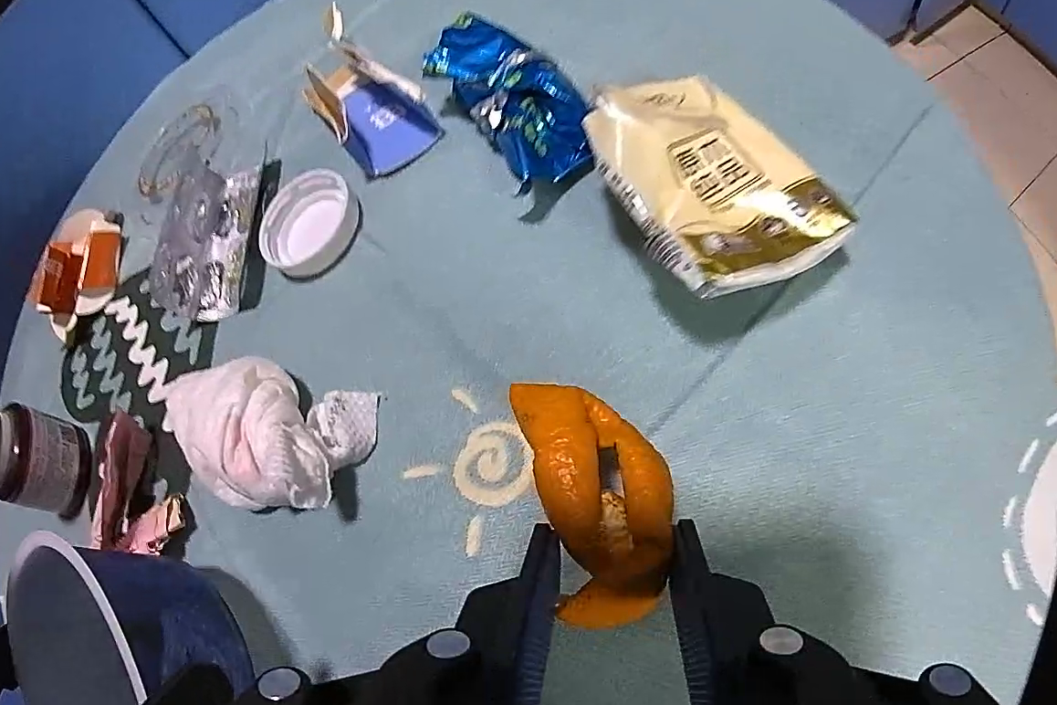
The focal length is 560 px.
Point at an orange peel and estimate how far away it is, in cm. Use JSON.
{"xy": [615, 535], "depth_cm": 11.1}
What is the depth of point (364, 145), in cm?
18.2
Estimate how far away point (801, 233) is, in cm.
13.5
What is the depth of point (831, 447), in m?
0.140
